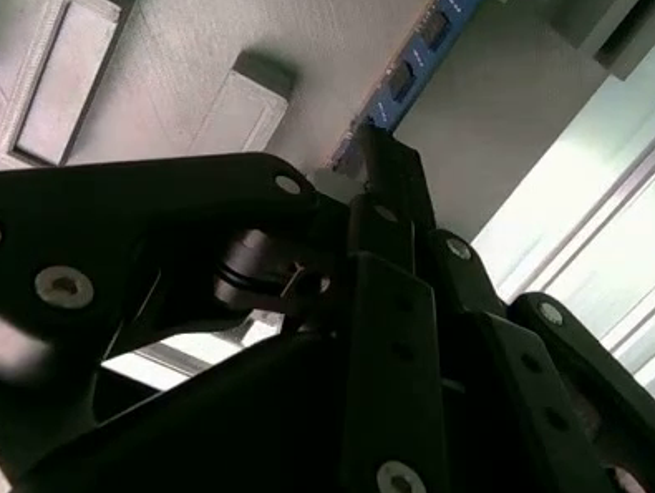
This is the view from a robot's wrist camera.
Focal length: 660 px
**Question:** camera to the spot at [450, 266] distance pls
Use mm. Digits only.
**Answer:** 123

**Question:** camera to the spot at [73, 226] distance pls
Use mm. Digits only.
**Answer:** 85

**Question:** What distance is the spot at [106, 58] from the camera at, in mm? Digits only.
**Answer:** 173

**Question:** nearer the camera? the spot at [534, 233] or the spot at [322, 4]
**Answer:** spot at [322, 4]

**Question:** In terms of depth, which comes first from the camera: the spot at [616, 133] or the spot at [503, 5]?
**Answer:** spot at [503, 5]

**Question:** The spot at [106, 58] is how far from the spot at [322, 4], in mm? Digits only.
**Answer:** 59

